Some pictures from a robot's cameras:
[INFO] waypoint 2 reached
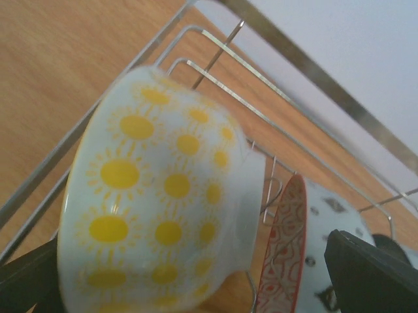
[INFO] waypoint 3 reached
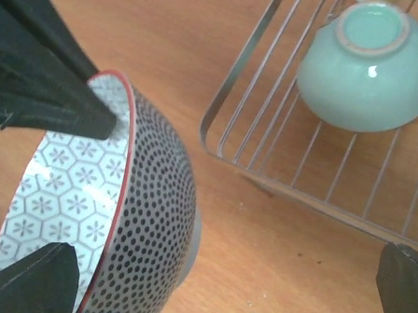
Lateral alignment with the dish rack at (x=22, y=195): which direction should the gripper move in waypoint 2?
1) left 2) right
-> 1
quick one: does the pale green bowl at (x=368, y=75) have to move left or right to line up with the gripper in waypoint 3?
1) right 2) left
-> 2
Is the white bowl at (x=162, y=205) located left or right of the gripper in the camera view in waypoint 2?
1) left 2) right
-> 1
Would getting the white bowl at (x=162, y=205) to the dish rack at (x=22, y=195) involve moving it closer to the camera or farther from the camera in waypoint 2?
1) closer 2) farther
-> 2
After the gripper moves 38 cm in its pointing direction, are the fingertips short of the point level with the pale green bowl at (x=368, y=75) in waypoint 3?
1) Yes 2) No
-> 2
